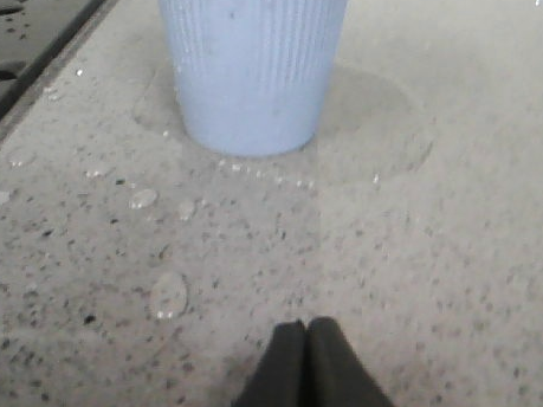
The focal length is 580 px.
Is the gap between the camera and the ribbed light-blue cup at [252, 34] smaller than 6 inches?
No.
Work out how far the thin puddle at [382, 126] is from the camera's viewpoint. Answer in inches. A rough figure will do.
10 inches.
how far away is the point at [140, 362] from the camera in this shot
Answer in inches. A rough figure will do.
6 inches.
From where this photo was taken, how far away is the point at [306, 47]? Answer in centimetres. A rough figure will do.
20 centimetres.
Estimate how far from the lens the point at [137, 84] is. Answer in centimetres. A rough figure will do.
28 centimetres.
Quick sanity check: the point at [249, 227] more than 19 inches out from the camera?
No.
